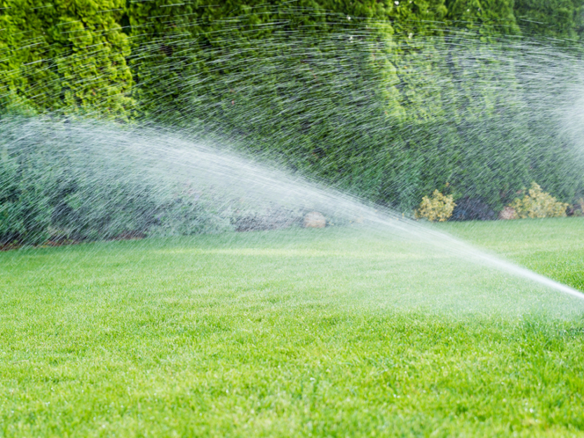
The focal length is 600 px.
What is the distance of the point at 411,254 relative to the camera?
7.84 m

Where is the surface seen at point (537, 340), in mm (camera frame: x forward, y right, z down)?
(3772, 1508, 747)

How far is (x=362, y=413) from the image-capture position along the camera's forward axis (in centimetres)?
273

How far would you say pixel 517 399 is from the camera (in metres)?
2.89

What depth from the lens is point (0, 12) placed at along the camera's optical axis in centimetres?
910

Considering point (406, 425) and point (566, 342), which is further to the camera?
point (566, 342)

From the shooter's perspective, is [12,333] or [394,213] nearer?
[12,333]

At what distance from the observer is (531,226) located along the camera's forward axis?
11301 mm

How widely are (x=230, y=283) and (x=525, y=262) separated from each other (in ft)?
11.1

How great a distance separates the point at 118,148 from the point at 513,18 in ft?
30.0

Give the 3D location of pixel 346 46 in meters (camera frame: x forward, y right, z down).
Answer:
(12.00, 1.08, -3.44)

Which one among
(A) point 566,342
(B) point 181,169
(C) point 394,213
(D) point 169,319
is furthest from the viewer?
(C) point 394,213

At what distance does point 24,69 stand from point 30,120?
0.84m

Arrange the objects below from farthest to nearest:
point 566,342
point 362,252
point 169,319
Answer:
point 362,252 > point 169,319 > point 566,342

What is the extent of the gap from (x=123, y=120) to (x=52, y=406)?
7.80 metres

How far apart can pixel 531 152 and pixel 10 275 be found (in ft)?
37.9

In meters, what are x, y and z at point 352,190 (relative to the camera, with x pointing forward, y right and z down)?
(12.55, 1.25, -0.60)

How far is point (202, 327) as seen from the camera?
4.27 metres

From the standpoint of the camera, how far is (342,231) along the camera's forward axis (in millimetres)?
10756

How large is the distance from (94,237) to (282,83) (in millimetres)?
4427

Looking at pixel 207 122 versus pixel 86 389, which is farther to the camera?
pixel 207 122

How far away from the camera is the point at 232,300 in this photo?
517 centimetres

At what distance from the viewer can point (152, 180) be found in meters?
10.6
